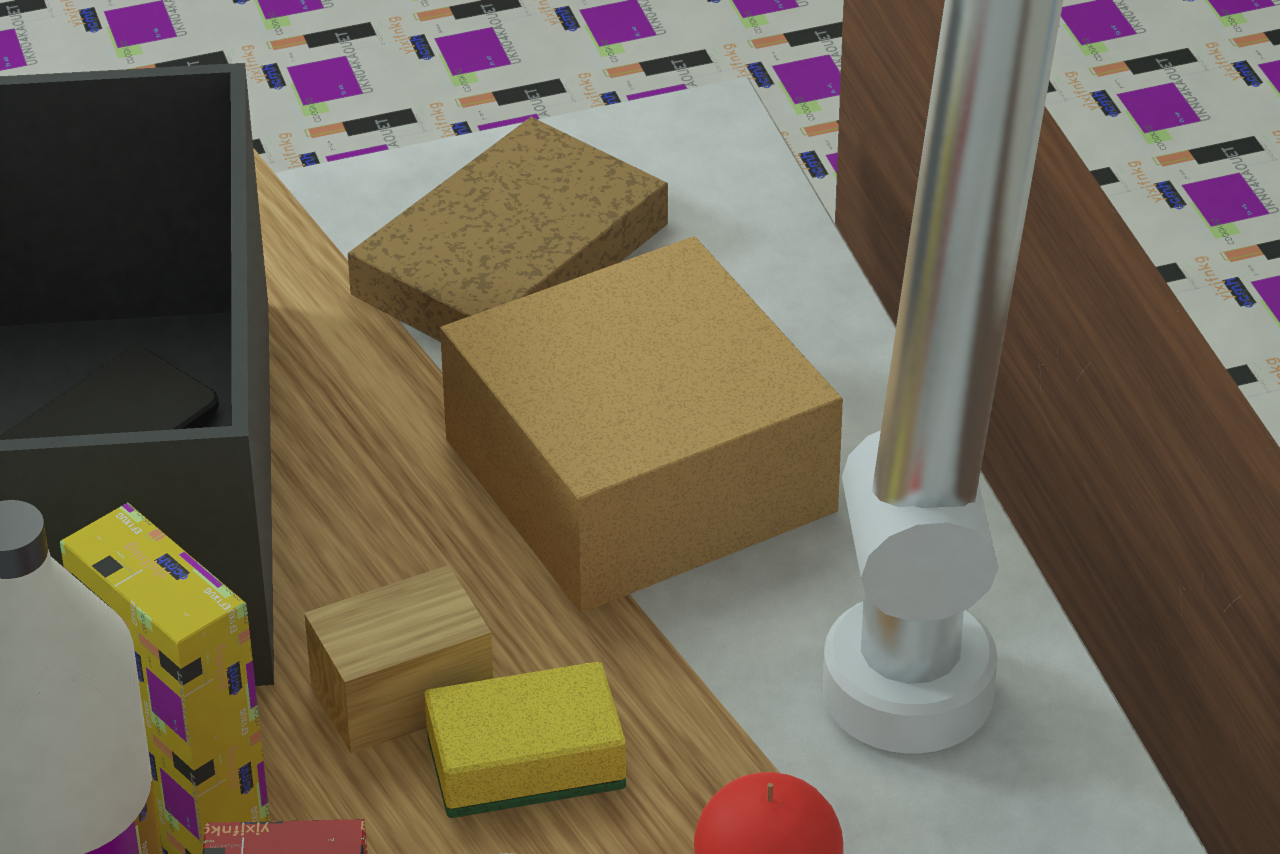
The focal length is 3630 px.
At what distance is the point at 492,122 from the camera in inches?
140.57

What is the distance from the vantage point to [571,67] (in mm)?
3637

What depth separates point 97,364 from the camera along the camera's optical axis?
6.635 feet

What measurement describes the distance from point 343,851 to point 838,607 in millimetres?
421

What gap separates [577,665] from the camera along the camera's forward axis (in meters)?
1.803

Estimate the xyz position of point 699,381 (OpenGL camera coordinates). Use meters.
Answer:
(0.031, 0.024, -1.890)

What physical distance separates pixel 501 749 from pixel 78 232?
1.428 ft

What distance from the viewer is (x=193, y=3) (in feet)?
12.214

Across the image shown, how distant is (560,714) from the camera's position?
177.8cm

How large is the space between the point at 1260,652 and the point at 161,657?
55.1cm

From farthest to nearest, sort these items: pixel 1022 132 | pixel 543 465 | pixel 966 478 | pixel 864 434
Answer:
pixel 864 434 > pixel 543 465 > pixel 966 478 > pixel 1022 132

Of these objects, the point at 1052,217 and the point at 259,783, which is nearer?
the point at 259,783

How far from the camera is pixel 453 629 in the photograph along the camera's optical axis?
5.900 feet

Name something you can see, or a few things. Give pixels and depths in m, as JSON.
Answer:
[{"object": "sponge", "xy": [525, 739], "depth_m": 1.766}]

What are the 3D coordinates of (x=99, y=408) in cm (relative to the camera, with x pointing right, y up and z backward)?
(-29.4, 1.0, -197.6)

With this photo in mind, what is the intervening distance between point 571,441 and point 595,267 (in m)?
0.236

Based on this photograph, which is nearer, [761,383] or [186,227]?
[761,383]

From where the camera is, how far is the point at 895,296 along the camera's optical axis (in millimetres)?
2253
